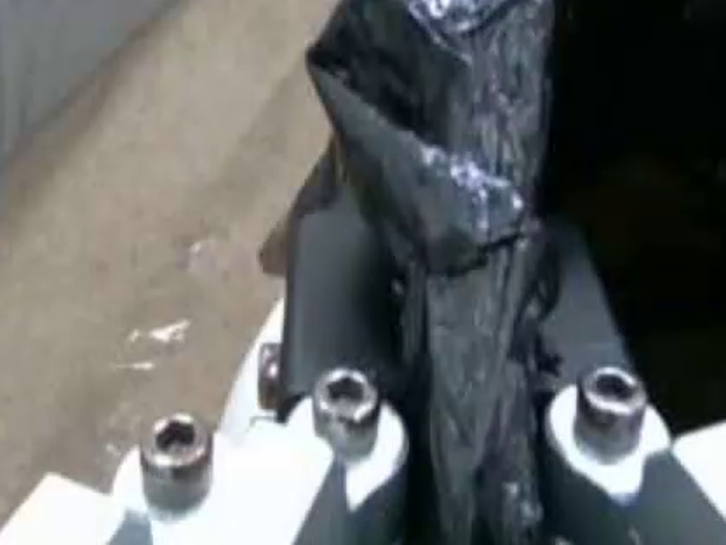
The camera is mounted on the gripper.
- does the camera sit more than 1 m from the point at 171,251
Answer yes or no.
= no
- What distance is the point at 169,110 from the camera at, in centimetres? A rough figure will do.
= 78
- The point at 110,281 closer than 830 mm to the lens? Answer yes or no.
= yes
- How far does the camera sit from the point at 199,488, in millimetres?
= 89
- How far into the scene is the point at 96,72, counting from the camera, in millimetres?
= 786
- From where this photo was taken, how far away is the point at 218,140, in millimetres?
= 773
